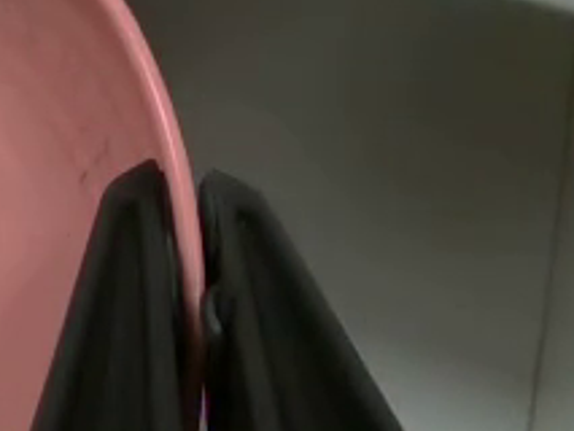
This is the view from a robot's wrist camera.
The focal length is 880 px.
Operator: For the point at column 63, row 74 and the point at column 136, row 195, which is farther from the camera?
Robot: point at column 63, row 74
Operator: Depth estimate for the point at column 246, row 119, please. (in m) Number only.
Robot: 0.646
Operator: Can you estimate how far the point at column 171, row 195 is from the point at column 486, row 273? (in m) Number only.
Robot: 0.489
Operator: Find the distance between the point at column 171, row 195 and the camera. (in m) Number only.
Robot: 0.109
